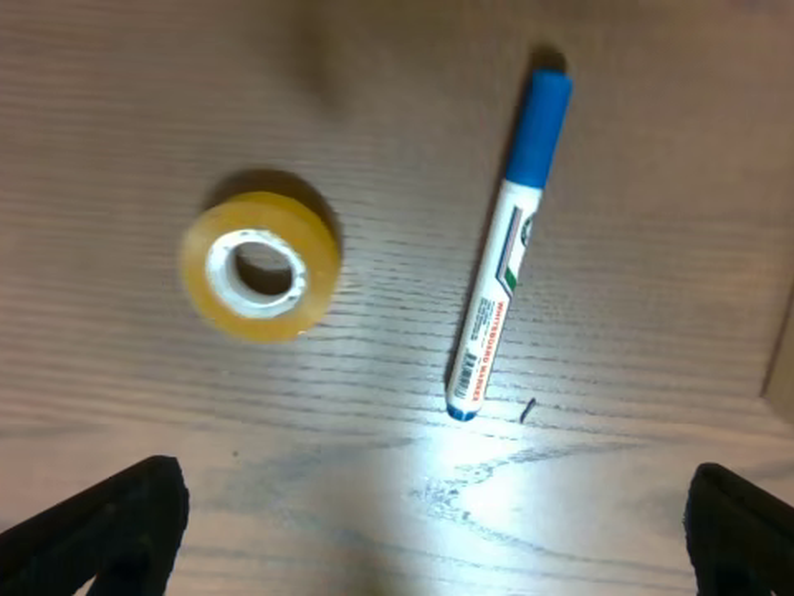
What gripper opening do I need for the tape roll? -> 5.5 centimeters
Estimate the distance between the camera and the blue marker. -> 18.2 centimeters
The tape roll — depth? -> 18.8 centimeters
